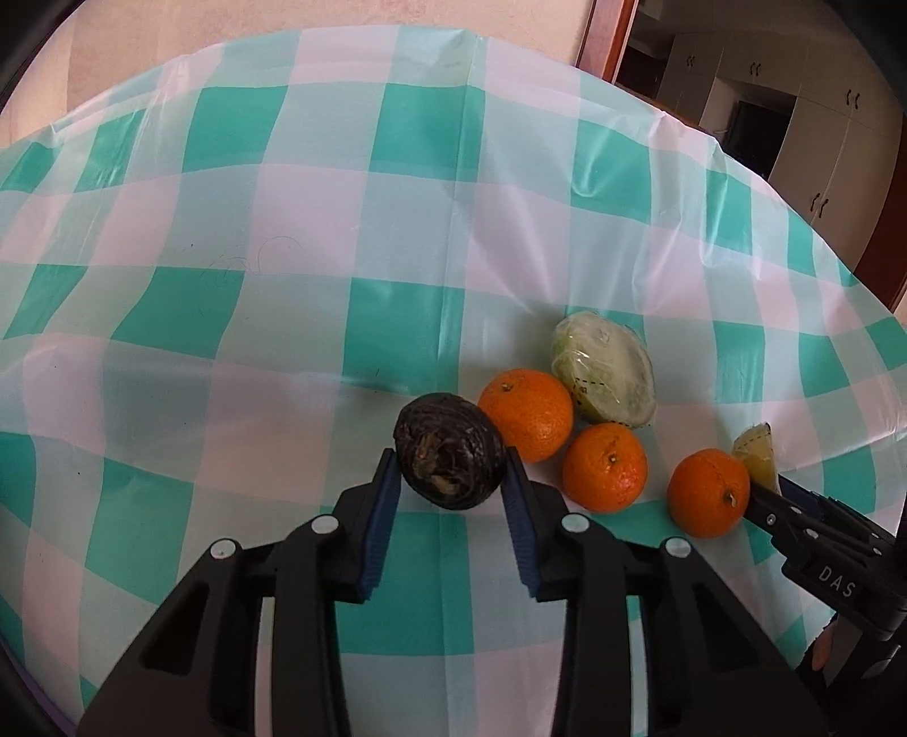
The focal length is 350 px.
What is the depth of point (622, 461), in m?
0.125
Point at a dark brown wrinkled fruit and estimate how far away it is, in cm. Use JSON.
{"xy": [448, 444], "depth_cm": 10.4}
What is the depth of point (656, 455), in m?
0.166
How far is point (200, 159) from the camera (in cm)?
12.8
